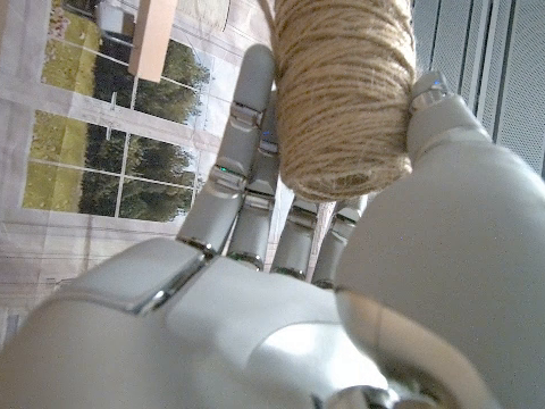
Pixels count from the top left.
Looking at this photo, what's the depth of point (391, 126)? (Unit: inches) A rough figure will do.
3
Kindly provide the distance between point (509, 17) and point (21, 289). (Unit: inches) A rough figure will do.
74
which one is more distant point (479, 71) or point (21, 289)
point (479, 71)
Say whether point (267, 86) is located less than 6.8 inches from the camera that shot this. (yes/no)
yes
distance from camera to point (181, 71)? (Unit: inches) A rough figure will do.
22
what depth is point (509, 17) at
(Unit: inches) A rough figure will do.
42
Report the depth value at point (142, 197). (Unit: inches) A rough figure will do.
22
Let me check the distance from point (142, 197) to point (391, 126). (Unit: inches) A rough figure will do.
22
